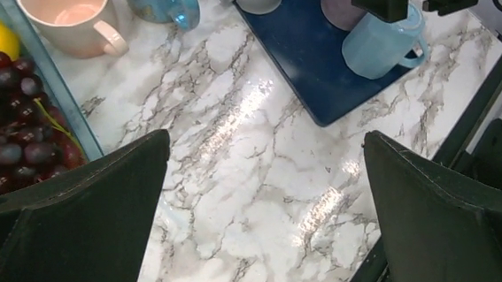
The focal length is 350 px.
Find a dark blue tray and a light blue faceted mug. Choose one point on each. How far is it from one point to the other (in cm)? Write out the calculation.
Dark blue tray: at (300, 41), depth ≈ 52.3 cm
Light blue faceted mug: at (377, 46), depth ≈ 46.1 cm
Gap across the image ≈ 10.0 cm
Depth gap = 52.3 - 46.1 = 6.2 cm
Distance = sqrt(gap across the image^2 + depth gap^2) = sqrt(10.0^2 + 6.2^2) = 11.8 cm
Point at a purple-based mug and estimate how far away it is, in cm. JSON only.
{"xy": [337, 8], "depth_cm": 51.7}
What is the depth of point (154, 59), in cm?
46.0
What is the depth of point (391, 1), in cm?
29.2
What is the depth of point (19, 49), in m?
0.387
